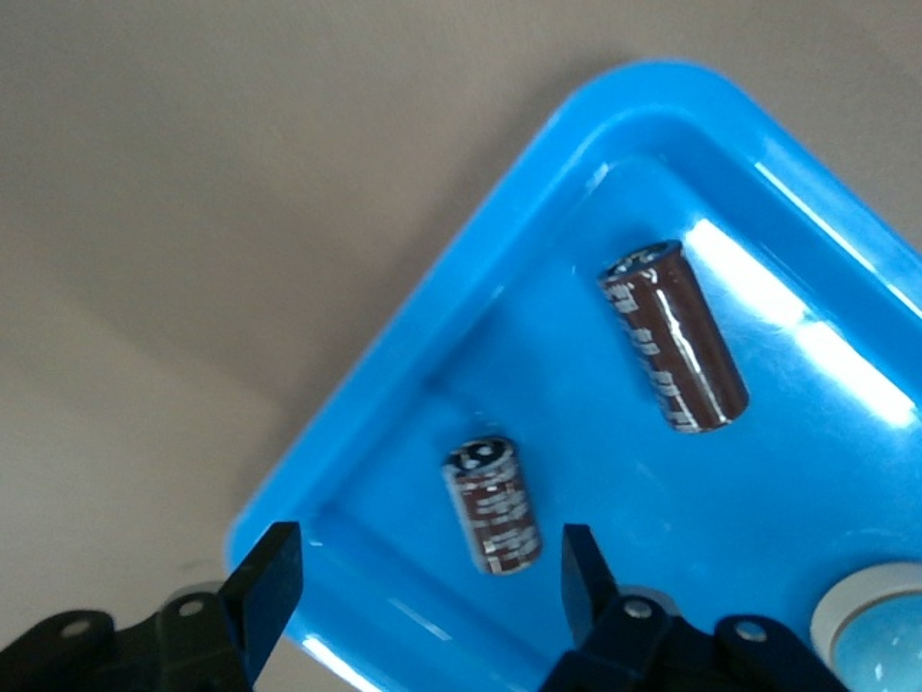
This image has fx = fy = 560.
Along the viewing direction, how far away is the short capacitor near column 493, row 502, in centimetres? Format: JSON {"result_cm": 20.4}
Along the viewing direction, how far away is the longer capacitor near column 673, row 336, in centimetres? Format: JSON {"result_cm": 17.7}
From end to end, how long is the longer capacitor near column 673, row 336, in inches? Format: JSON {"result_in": 2.5}
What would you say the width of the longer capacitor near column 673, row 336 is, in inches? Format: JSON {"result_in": 1.0}
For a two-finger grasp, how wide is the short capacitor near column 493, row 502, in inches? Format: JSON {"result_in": 1.1}
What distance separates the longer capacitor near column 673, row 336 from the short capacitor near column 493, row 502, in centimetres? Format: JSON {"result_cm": 8.6}
